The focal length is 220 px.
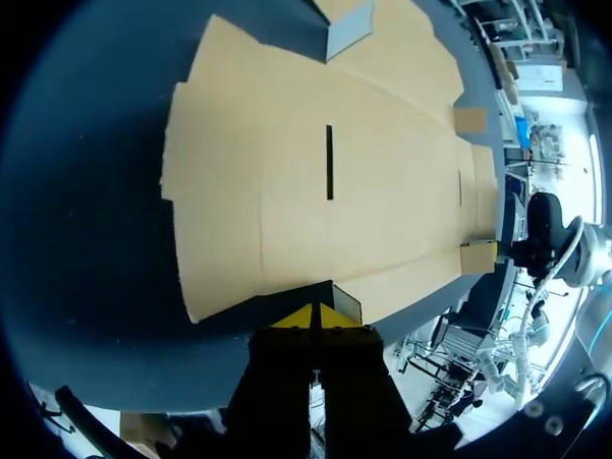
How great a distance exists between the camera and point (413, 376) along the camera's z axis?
1879 millimetres

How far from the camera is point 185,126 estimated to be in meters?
0.08

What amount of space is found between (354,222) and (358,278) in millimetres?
40

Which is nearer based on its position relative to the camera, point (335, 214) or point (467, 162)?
point (335, 214)

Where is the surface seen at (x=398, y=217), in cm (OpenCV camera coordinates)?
(7.3, -1.0, 15.8)

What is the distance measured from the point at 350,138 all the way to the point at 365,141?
13 mm

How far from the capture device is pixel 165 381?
8.5cm

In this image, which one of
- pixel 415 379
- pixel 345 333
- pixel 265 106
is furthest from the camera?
pixel 415 379

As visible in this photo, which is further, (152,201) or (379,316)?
(379,316)

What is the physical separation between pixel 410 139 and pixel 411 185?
41 millimetres

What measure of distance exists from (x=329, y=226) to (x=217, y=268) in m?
0.07

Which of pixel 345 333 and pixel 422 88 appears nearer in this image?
pixel 345 333

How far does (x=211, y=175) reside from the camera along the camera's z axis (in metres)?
0.09

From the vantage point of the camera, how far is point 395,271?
0.534 ft

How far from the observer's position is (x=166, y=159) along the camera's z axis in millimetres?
78

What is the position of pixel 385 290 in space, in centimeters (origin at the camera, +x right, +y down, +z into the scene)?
(6.2, 4.8, 15.5)

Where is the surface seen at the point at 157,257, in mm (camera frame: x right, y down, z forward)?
(-70, 13, 82)

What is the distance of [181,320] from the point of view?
90mm

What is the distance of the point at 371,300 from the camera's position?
0.15 metres

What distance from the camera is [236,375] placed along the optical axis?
0.11 metres

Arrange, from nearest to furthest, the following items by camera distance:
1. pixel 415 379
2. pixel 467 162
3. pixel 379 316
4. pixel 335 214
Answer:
pixel 335 214 < pixel 379 316 < pixel 467 162 < pixel 415 379

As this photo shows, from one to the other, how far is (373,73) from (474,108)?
0.527 feet

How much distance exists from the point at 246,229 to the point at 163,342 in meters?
0.08
